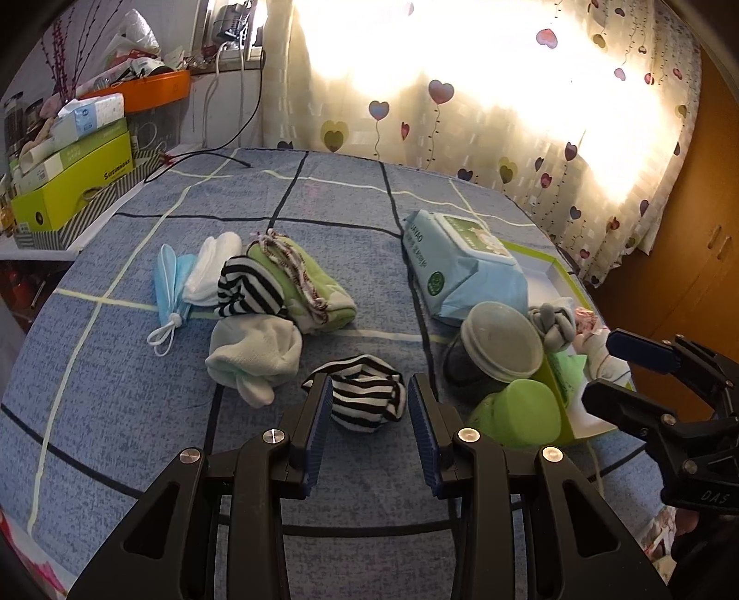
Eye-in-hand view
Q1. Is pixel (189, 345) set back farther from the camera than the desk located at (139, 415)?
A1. Yep

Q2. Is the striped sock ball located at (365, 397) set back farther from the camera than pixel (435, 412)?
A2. Yep

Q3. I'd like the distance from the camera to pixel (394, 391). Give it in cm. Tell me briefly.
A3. The camera is separated from pixel (394, 391) by 18.5 cm.

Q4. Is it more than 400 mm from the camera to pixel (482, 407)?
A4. Nope

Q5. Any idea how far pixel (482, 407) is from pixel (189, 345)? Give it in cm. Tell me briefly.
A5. A straight line from pixel (482, 407) to pixel (189, 345) would be 22.6 cm long.

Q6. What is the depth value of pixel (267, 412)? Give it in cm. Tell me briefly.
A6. Measured from the camera, pixel (267, 412) is 17.6 cm away.

